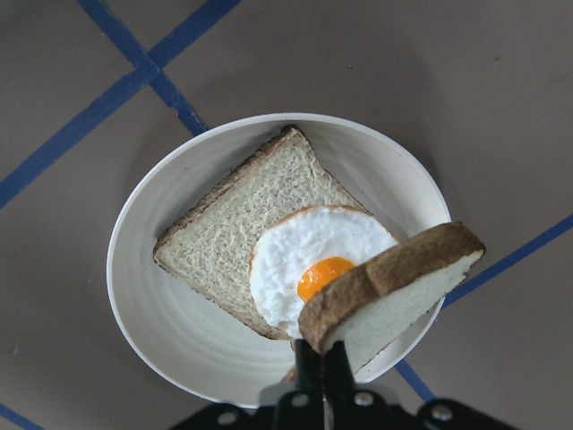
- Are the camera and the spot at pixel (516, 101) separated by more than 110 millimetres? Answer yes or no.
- yes
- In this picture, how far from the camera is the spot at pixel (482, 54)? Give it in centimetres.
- 22.3 centimetres
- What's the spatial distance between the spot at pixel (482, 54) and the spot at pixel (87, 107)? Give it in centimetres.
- 20.9 centimetres
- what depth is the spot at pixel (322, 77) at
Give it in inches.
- 8.6 inches
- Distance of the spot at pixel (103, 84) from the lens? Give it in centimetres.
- 20.7 centimetres
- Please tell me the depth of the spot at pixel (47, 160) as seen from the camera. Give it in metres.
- 0.219 metres
